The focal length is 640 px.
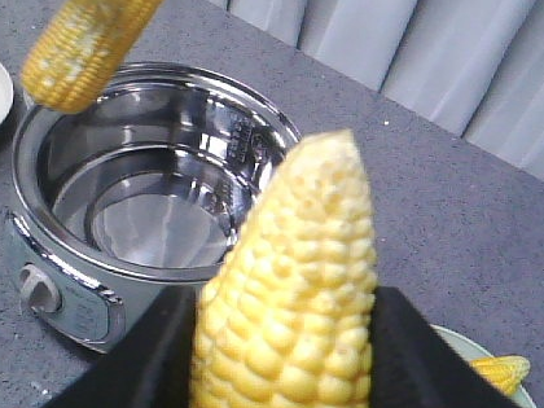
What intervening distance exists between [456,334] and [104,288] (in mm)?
325

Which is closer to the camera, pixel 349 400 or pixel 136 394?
pixel 136 394

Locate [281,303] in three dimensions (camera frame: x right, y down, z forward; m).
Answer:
(0.002, 0.017, 0.108)

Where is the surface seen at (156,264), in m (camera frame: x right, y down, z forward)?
(-0.101, 0.053, 0.558)

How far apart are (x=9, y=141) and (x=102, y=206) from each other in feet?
0.507

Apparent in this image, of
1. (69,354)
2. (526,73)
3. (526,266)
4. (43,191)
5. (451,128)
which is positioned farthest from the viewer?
(451,128)

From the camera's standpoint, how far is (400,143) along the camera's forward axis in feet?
2.599

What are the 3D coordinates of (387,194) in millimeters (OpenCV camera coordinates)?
(132, -10, 725)

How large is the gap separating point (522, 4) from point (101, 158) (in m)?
0.476

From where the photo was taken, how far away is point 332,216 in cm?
10.9

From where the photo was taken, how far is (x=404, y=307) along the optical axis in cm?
10.6

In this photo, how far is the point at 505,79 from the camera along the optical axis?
0.764 meters

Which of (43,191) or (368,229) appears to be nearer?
(368,229)

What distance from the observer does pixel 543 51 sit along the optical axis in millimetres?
726

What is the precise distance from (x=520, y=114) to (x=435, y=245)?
22.5 centimetres

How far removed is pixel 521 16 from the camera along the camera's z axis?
2.276 feet

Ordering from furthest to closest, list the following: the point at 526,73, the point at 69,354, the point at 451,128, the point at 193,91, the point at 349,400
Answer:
the point at 451,128 > the point at 526,73 > the point at 193,91 > the point at 69,354 > the point at 349,400

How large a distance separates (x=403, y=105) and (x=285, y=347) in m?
0.777

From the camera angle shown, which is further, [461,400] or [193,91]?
[193,91]

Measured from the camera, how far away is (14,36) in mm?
766

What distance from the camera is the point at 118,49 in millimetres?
347

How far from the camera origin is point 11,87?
671 mm

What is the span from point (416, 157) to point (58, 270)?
1.573 ft
